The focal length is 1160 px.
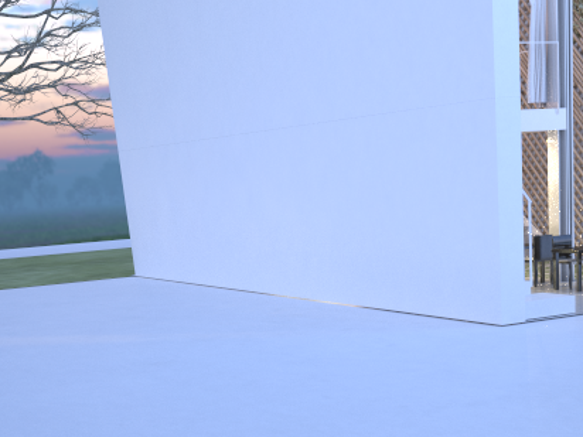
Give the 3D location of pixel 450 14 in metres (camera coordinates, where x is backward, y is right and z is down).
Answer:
(-8.17, 1.03, -1.22)

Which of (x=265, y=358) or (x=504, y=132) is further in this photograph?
(x=504, y=132)

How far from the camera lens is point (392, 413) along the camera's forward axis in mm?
5182

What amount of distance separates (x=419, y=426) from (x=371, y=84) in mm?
4638

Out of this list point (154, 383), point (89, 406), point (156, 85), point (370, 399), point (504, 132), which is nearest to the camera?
point (370, 399)

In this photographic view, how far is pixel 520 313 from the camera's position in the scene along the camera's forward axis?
7.87 meters

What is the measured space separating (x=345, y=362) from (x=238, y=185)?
499 centimetres

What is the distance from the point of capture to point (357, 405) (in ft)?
17.9

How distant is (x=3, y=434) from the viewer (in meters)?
5.39

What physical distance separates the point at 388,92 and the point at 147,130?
17.0 feet

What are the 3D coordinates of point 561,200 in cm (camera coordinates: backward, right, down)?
(-1040, 230, -16)

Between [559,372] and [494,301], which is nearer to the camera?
[559,372]

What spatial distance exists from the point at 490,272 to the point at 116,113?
24.6ft

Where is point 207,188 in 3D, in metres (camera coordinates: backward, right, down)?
(-12.28, -0.81, -0.23)

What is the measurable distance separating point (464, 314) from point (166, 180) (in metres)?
5.76

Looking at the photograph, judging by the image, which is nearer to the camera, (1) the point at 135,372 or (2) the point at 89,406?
(2) the point at 89,406

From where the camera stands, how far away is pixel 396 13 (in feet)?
28.8

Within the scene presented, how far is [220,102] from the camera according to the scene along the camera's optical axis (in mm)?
11755

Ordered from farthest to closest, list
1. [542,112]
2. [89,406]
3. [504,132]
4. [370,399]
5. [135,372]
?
[542,112]
[504,132]
[135,372]
[89,406]
[370,399]

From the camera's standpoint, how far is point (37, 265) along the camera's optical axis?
60.2 feet

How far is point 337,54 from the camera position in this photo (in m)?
9.61

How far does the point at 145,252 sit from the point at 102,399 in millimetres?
8165

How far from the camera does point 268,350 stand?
753 cm
